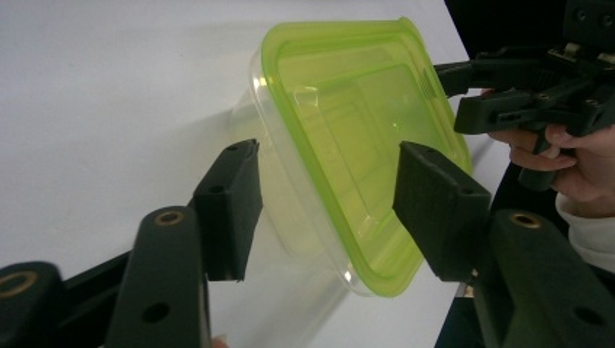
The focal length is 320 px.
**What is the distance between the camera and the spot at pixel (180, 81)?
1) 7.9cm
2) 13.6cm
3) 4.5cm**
2) 13.6cm

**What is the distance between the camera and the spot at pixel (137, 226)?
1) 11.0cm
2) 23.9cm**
1) 11.0cm

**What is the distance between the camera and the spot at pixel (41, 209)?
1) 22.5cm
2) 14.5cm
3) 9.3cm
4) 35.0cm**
3) 9.3cm

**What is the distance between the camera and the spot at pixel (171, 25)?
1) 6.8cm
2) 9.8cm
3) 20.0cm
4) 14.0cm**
4) 14.0cm

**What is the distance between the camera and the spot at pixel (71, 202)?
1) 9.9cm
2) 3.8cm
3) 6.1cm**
1) 9.9cm

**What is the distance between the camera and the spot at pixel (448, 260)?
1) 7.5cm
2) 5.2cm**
1) 7.5cm

